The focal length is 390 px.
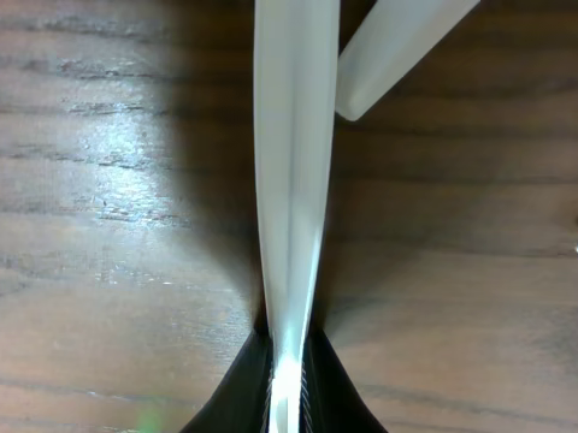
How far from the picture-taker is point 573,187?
0.070 meters

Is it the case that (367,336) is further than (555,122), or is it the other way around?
(367,336)

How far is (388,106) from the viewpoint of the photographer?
6.1 cm

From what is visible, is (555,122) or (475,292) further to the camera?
(475,292)

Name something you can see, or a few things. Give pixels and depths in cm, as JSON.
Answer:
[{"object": "white utensil", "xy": [294, 181], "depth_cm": 6.8}]

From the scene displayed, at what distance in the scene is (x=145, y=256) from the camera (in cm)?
8.1

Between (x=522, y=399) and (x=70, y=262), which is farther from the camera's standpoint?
(x=522, y=399)

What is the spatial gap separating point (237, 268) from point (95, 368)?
0.189 feet

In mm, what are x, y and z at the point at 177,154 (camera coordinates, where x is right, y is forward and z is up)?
(-19, 67, 11)

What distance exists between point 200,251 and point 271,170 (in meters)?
0.025

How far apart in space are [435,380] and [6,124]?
11.5 cm

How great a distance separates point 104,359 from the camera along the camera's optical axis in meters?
0.103

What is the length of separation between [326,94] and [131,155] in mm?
35

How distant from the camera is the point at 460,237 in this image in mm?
78

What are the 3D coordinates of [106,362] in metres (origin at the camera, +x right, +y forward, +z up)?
(-0.049, 0.104, -0.040)

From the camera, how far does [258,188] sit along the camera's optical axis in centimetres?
7.0

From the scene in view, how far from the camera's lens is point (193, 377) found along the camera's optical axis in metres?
0.108

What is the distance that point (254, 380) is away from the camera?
69mm
